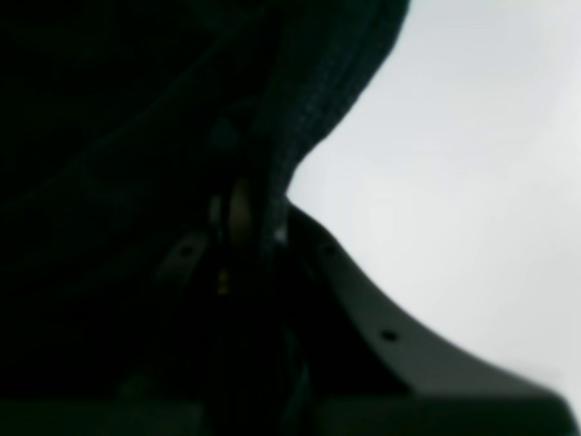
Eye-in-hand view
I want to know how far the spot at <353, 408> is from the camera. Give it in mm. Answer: about 37 millimeters
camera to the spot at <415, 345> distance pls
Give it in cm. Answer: about 5.6 centimeters
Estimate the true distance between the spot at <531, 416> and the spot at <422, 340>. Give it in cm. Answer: about 1.9 centimeters
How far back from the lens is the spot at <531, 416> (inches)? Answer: about 1.5 inches
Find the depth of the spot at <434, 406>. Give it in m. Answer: about 0.038 meters
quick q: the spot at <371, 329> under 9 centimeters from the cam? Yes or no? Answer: yes
